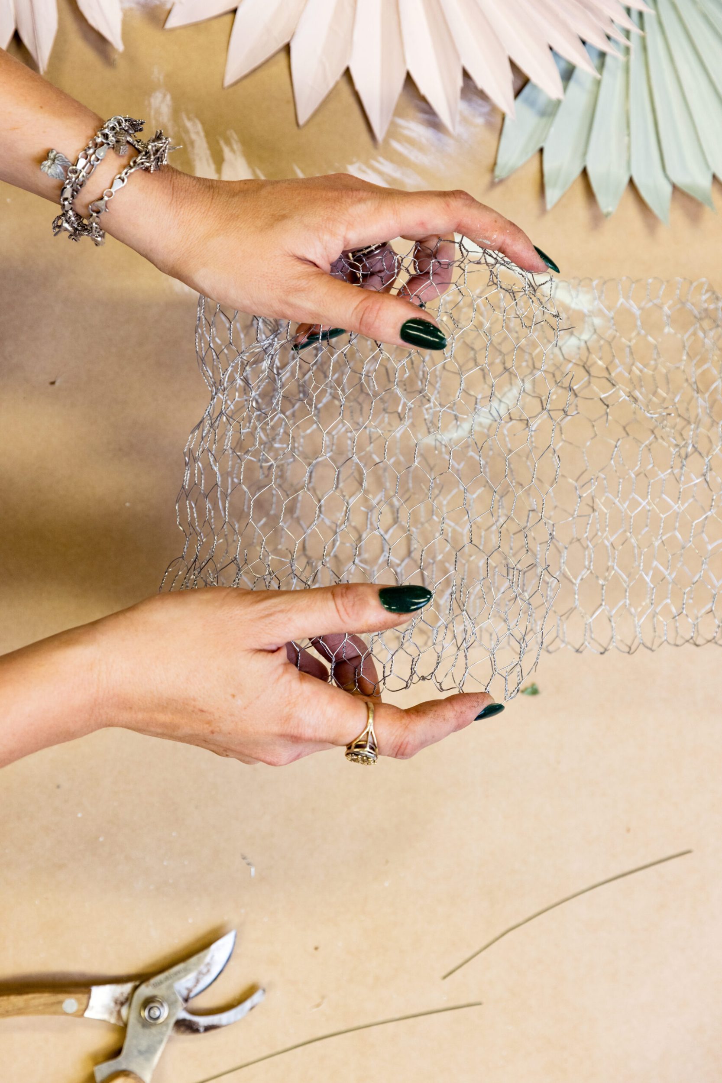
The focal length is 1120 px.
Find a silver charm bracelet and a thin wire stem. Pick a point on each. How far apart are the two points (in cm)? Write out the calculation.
Silver charm bracelet: at (88, 163), depth ≈ 40.7 cm
Thin wire stem: at (561, 902), depth ≈ 53.6 cm
Offset across the image ≈ 36.5 cm
Depth offset = 53.6 - 40.7 = 12.9 cm
Total distance = sqrt(offset across the image^2 + depth offset^2) = sqrt(36.5^2 + 12.9^2) = 38.7 cm
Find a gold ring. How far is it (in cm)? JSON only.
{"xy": [365, 742], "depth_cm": 39.0}
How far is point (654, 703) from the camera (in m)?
0.55
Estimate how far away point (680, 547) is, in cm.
54.9
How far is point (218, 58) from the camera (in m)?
0.54
